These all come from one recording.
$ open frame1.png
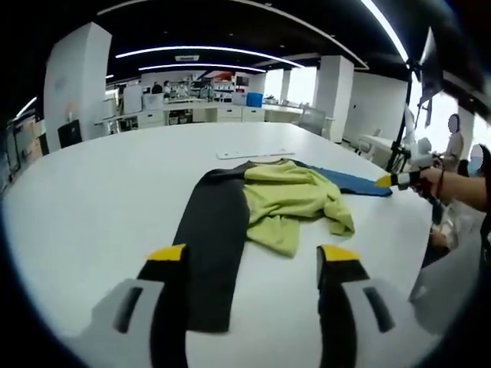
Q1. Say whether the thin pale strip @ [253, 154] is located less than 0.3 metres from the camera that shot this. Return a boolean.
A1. False

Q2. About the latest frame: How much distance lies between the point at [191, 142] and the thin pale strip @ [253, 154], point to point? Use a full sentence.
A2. The segment joining the point at [191, 142] and the thin pale strip @ [253, 154] has a length of 0.27 metres.

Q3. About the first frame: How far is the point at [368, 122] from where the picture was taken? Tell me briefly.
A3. The point at [368, 122] is at a depth of 3.58 metres.

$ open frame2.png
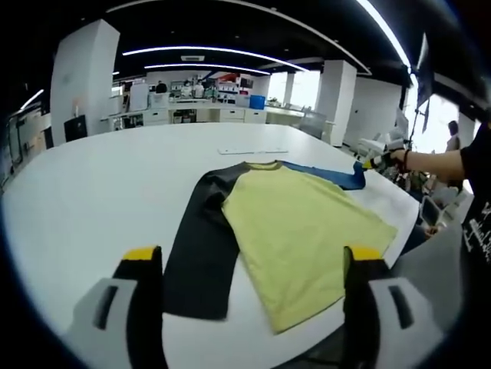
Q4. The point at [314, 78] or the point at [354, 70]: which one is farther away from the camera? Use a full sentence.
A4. Comparing the point at [314, 78] with the point at [354, 70], the object at greater depth is the point at [314, 78].

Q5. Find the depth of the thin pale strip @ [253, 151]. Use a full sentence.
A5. The thin pale strip @ [253, 151] appears at a camera distance of 0.64 metres.

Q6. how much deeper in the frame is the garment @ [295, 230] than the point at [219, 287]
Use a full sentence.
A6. Seen from the camera, the garment @ [295, 230] lies further off than the point at [219, 287] by about 0.11 metres.

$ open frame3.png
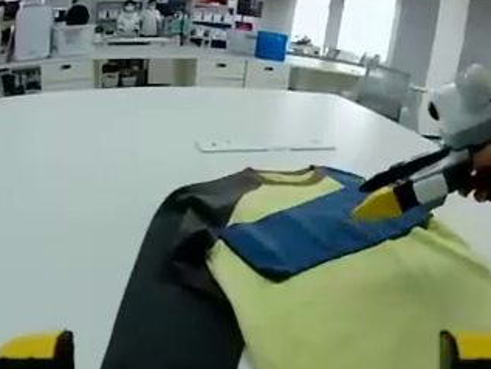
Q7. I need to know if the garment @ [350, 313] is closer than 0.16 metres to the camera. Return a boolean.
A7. False

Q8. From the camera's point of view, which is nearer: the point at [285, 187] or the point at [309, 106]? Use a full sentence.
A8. Comparing how far the point at [285, 187] and the point at [309, 106] are from the camera, the nearer is the point at [285, 187].

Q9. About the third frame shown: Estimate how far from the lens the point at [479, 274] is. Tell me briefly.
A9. The point at [479, 274] sits 0.33 metres from the camera.

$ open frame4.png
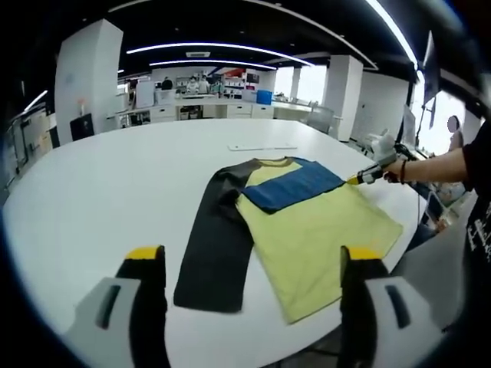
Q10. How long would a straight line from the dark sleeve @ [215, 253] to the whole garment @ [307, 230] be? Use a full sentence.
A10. The Euclidean distance from the dark sleeve @ [215, 253] to the whole garment @ [307, 230] measures 0.17 metres.

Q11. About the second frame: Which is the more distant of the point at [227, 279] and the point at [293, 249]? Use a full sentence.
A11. For the point at [227, 279] versus the point at [293, 249], the deeper object is the point at [293, 249].

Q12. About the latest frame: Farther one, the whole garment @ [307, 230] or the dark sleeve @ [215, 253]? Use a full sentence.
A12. Seen from the camera, of the whole garment @ [307, 230] and the dark sleeve @ [215, 253] the further one is the whole garment.

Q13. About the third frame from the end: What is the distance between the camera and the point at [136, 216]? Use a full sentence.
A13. From the lens, the point at [136, 216] is about 0.26 metres away.

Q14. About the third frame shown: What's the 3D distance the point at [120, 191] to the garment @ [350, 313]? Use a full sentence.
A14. The vector from the point at [120, 191] to the garment @ [350, 313] has a length of 0.33 metres.

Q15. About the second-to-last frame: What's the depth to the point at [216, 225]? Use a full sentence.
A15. The camera is separated from the point at [216, 225] by 0.36 metres.

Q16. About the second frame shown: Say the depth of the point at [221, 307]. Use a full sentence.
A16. Measured from the camera, the point at [221, 307] is 0.15 metres away.

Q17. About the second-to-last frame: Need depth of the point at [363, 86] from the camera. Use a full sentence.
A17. The point at [363, 86] appears at a camera distance of 2.93 metres.

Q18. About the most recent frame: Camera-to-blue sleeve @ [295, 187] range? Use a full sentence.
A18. The camera sees the blue sleeve @ [295, 187] at a depth of 0.40 metres.

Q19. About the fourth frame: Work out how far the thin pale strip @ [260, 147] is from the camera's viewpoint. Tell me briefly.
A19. The depth of the thin pale strip @ [260, 147] is 0.65 metres.

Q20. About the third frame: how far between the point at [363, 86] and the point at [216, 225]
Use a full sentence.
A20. The vector from the point at [363, 86] to the point at [216, 225] has a length of 2.99 metres.

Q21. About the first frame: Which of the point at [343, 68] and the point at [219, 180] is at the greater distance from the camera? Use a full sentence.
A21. Between the point at [219, 180] and the point at [343, 68], the one that lies farther from the camera is the point at [343, 68].

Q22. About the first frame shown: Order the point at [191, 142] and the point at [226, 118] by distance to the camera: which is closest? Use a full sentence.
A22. Weighing the point at [191, 142] against the point at [226, 118] for camera distance, the nearer is the point at [191, 142].

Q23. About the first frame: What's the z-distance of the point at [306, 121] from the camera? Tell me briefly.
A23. The point at [306, 121] sits 2.78 metres from the camera.

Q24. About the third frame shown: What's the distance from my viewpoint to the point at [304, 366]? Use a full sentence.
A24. The estimated depth of the point at [304, 366] from the camera is 0.21 metres.

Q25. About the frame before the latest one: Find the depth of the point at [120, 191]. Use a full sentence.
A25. Relative to the camera, the point at [120, 191] sits at a depth of 0.42 metres.

